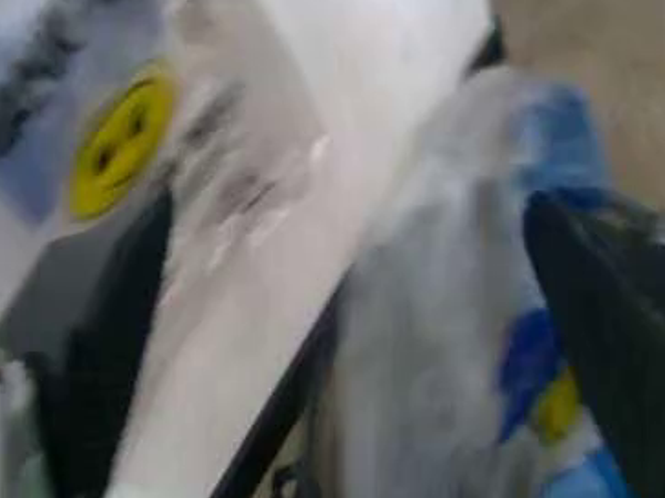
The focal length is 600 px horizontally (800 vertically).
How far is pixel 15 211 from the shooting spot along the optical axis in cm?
38.9

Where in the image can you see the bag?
[508,313]

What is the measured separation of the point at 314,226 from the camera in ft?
2.20

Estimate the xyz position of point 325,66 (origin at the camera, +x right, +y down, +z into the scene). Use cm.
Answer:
(-0.8, -14.4, 62.5)

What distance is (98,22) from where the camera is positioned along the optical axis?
1.402 ft

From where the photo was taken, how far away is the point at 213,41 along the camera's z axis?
500 millimetres

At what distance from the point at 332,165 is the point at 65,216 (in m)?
0.32

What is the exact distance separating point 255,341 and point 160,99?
0.24 metres

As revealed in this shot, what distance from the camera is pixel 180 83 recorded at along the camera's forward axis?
49.7 cm

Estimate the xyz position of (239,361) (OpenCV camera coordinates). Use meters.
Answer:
(-0.100, 0.090, 0.633)

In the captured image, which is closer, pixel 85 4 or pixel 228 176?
pixel 85 4

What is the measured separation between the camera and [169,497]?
0.60 m

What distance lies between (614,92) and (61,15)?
66.9 centimetres

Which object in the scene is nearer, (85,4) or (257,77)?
(85,4)

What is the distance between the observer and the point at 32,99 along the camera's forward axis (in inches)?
15.27

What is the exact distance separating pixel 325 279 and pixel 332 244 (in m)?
0.03

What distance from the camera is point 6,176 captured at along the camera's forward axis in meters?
0.38
